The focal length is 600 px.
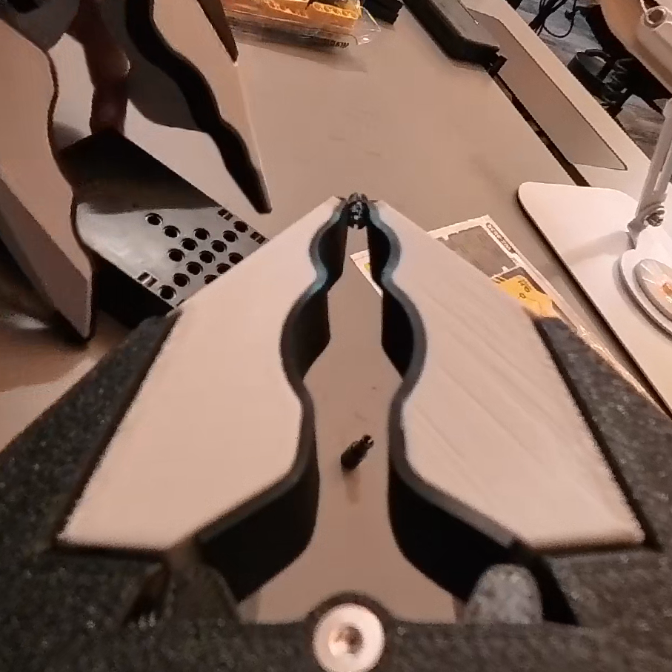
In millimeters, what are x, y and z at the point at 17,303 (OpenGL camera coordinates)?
(-107, 14, -209)

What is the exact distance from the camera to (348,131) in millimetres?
364

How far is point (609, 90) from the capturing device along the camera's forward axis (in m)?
2.18

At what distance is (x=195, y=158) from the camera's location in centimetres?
28.9

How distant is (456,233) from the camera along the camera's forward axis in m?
0.35

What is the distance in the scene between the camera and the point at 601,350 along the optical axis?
34.7cm

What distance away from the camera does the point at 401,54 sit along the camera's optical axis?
18.42 inches

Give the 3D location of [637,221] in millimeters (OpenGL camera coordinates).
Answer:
(237, 94, -443)

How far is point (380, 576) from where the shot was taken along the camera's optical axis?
0.697 feet

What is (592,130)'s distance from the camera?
562 mm

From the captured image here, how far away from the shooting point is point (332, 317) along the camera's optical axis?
10.61 inches
